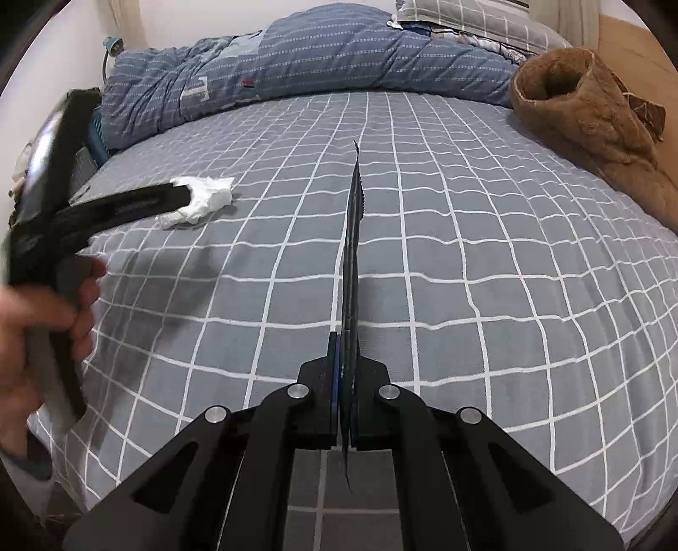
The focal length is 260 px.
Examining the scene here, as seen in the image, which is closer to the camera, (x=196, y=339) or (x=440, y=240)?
(x=196, y=339)

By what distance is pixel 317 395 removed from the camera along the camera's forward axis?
7.8cm

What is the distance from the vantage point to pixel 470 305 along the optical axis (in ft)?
0.53

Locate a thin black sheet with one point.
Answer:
(354, 237)

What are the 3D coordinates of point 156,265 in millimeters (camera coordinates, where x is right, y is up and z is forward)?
(-192, 11, 217)

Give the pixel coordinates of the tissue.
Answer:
(204, 198)

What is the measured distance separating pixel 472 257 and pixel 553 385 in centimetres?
11.5

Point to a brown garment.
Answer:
[593, 115]

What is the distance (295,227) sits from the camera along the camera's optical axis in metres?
0.23

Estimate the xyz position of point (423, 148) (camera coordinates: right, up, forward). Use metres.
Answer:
(0.110, 0.179, 0.325)

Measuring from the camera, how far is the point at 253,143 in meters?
0.41

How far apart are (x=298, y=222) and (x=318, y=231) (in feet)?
0.08

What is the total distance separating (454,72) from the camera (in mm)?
485

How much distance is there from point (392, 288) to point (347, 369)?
0.09 m

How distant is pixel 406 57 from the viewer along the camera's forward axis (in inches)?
18.99

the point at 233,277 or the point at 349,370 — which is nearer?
the point at 349,370

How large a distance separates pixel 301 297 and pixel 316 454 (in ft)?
0.34

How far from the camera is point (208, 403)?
0.437 ft

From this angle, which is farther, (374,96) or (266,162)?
(374,96)

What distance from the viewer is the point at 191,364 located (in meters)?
0.15
